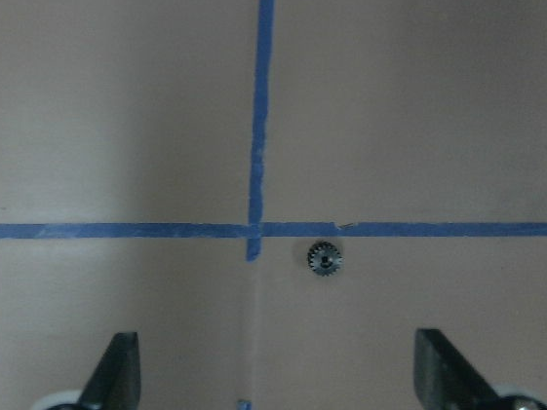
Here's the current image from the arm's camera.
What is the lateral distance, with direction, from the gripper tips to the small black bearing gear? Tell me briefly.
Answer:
I'd say 4.5 centimetres to the right.
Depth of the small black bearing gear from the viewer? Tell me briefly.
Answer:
Maybe 30.9 centimetres.
